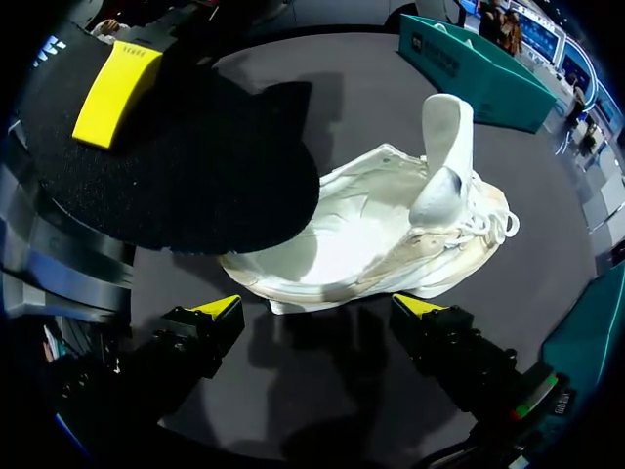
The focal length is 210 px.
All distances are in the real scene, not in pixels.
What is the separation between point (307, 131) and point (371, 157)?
0.680ft

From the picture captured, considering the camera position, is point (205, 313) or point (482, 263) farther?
point (482, 263)

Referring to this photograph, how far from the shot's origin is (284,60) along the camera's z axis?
1.449 feet

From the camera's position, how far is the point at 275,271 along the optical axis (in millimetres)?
129

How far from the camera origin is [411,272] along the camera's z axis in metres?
0.121

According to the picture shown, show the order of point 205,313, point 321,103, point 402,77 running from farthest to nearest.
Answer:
1. point 402,77
2. point 321,103
3. point 205,313

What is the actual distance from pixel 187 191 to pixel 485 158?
0.382 meters

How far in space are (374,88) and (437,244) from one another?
1.187 ft

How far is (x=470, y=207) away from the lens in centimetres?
11.4

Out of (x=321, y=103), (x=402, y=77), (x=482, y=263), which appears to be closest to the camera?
(x=482, y=263)

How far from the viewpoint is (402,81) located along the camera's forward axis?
1.122ft

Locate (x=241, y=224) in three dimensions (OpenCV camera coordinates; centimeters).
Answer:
(-2.8, 0.0, 7.4)

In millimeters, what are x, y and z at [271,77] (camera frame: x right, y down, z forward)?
(-108, -352, 395)

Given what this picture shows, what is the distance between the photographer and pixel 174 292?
8.36 inches

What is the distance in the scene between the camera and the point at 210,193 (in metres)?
0.067

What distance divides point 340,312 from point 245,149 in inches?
6.68

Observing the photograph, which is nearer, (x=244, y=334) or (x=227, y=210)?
(x=227, y=210)

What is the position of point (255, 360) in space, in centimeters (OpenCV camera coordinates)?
(-6.5, 14.1, 17.6)

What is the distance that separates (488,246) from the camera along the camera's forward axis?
0.477 feet

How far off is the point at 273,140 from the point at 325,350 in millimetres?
185

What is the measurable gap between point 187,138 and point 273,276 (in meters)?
0.092

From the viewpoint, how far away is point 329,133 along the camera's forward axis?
286 millimetres

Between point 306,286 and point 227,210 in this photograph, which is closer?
point 227,210
